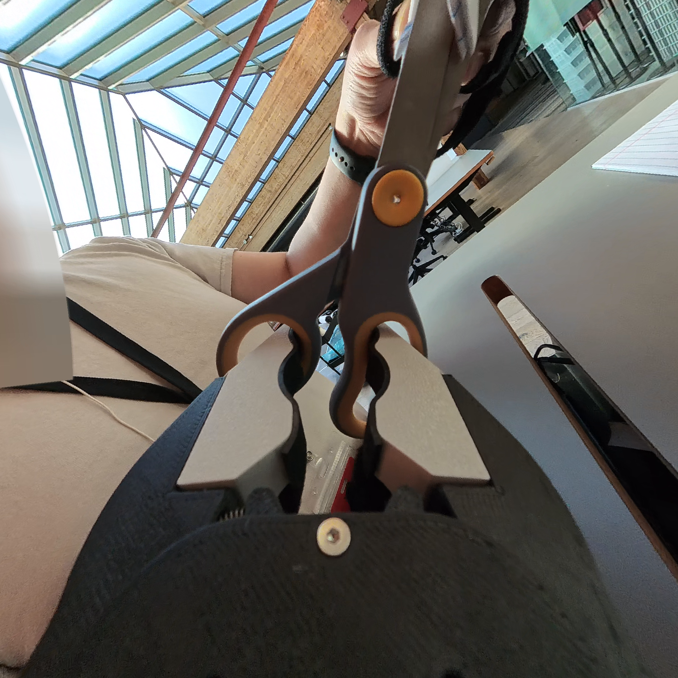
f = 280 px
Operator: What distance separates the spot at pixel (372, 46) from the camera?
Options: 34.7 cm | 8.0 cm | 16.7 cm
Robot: 16.7 cm
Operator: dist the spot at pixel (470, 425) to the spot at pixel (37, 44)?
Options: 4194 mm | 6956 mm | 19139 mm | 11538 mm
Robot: 6956 mm
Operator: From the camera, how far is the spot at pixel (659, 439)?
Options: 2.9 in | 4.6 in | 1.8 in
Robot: 4.6 in
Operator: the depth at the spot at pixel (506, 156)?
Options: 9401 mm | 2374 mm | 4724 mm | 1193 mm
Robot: 4724 mm
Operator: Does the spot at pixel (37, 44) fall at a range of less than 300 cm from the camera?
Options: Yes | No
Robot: No
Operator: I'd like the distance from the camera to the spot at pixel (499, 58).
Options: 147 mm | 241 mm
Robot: 147 mm
